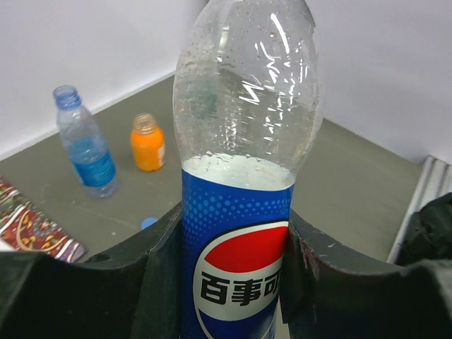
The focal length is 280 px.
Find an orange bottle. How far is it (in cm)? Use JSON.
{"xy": [146, 137], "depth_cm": 51.5}
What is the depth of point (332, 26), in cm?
65.1
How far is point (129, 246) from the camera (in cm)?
8.5
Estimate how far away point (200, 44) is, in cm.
9.1
